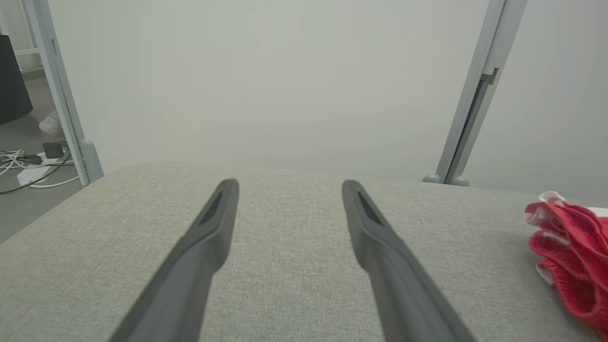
- Out of pixel x=309, y=33 and the garment at x=594, y=267, which one is the farther away?
(1) pixel x=309, y=33 (2) the garment at x=594, y=267
- 1
- What is the distance between pixel x=309, y=33 and the garment at x=594, y=267, measured point to point?
(1) 165.5 cm (2) 33.6 cm (3) 97.2 cm (4) 57.1 cm
- 4
- What's nearer the camera in this picture, pixel x=15, y=150 or pixel x=122, y=38?
(1) pixel x=15, y=150 (2) pixel x=122, y=38
- 2
